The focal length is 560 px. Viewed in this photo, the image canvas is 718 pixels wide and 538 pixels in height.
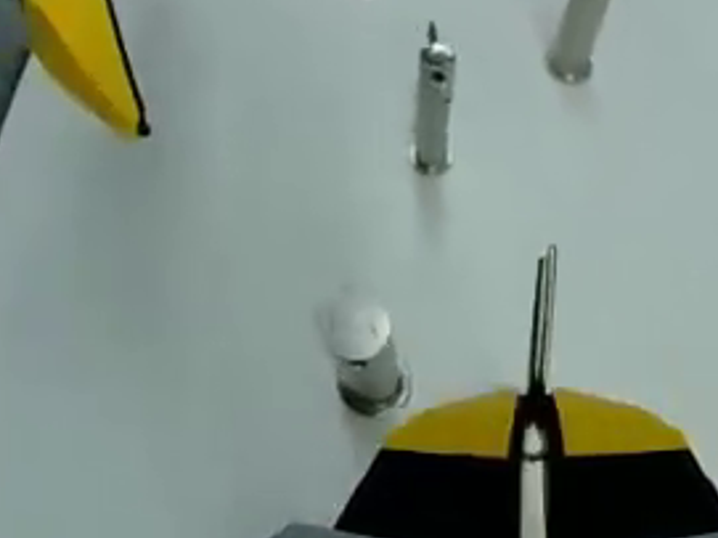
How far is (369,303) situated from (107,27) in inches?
3.71

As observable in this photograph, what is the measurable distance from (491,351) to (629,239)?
0.259ft

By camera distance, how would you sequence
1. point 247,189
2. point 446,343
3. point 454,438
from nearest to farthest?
point 454,438
point 446,343
point 247,189

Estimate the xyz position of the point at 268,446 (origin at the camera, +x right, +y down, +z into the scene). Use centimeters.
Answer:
(-3.5, 6.5, 19.6)

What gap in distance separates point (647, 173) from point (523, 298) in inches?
3.57

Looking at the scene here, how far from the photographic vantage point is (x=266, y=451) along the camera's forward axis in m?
0.195

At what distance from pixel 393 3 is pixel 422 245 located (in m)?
0.155

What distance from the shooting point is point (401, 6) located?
11.49 inches

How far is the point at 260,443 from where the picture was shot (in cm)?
19.7

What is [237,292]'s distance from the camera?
22.3 centimetres

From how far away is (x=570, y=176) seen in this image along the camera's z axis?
0.773ft

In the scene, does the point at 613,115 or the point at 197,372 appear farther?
the point at 613,115

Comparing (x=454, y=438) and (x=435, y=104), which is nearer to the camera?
(x=454, y=438)

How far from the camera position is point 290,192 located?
242mm

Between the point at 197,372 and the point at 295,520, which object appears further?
the point at 197,372

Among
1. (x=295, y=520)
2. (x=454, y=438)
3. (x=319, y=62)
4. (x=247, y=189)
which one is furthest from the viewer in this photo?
(x=319, y=62)

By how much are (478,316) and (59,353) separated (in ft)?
0.575

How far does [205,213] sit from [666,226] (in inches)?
7.99

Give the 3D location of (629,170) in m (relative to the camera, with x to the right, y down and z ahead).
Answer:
(0.124, -0.043, 0.234)

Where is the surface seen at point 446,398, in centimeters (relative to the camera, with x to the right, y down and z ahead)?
(2.9, 4.7, 19.8)

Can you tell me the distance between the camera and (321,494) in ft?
0.616

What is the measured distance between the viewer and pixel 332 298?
0.719 ft

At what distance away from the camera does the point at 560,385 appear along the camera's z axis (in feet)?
0.643
